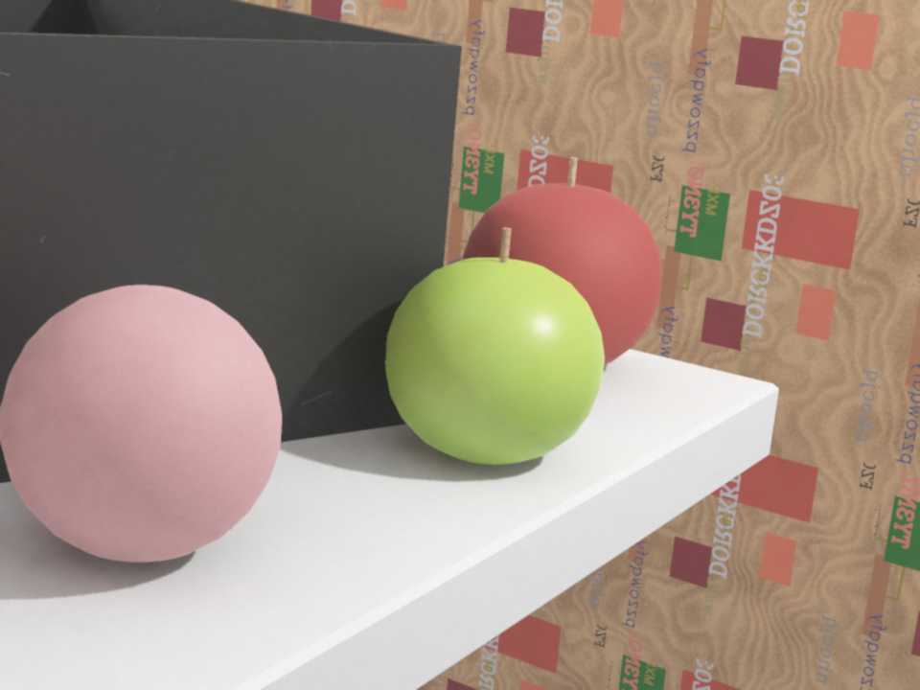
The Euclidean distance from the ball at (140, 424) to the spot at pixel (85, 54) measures 4.4 inches.
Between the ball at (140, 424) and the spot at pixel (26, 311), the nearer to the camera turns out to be the ball at (140, 424).
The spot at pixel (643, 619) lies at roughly 40.5 inches from the camera.
